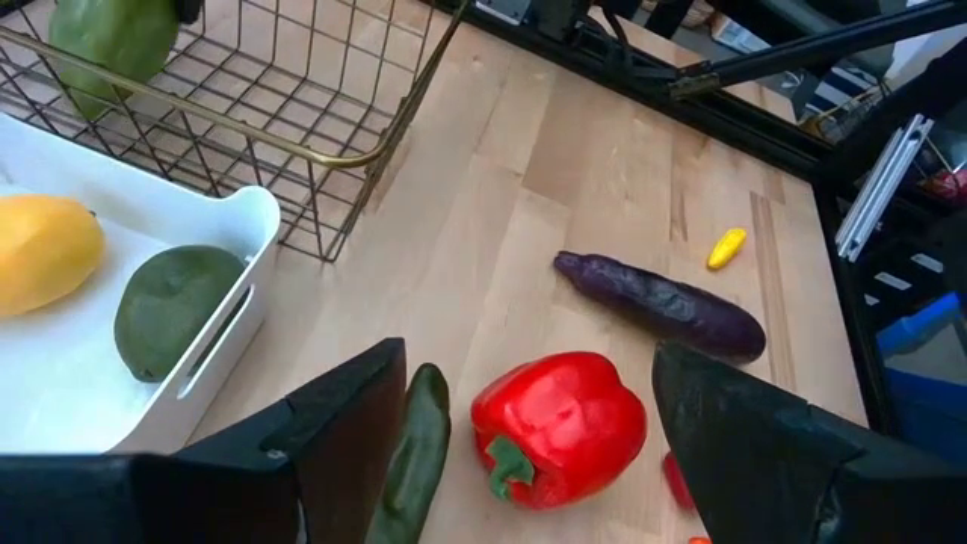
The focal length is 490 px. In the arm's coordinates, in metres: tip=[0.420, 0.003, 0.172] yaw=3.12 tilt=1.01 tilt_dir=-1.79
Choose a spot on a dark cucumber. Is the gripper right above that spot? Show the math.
Dark cucumber: at (414, 445)
Going straight down, the gripper lands at: (413, 499)
Gap right in the image ≈ -0.002 m
Gap up in the image ≈ 0.026 m
Image right, in the arm's axes = (cos(yaw), sin(yaw)) = (cos(3.12), sin(3.12)) = (-1.000, 0.022)
Image up, in the arm's axes = (-sin(yaw), cos(yaw)) = (-0.022, -1.000)
Move = gap right × image right + gap up × image up = -0.002 × (-1.000, 0.022) + 0.026 × (-0.022, -1.000) = (0.001, -0.026) m
New position = tip + move = (0.420, 0.003) + (0.001, -0.026) = (0.421, -0.023) m
Distance to move = √(0.001² + (-0.026)²) = 0.026 m
Lined up (within 0.02 m)? 0.026 ≥ 0.02, so no
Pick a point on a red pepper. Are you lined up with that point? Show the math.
Red pepper: at (562, 423)
Going straight down, the gripper lands at: (413, 499)
Gap right in the image ≈ 0.063 m
Gap up in the image ≈ 0.031 m
Image right, in the arm's axes = (cos(yaw), sin(yaw)) = (cos(3.12), sin(3.12)) = (-1.000, 0.022)
Image up, in the arm's axes = (-sin(yaw), cos(yaw)) = (-0.022, -1.000)
Move = gap right × image right + gap up × image up = 0.063 × (-1.000, 0.022) + 0.031 × (-0.022, -1.000) = (-0.064, -0.030) m
New position = tip + move = (0.420, 0.003) + (-0.064, -0.030) = (0.356, -0.027) m
Distance to move = √((-0.064)² + (-0.030)²) = 0.071 m
Lined up (within 0.02 m)? 0.071 ≥ 0.02, so no
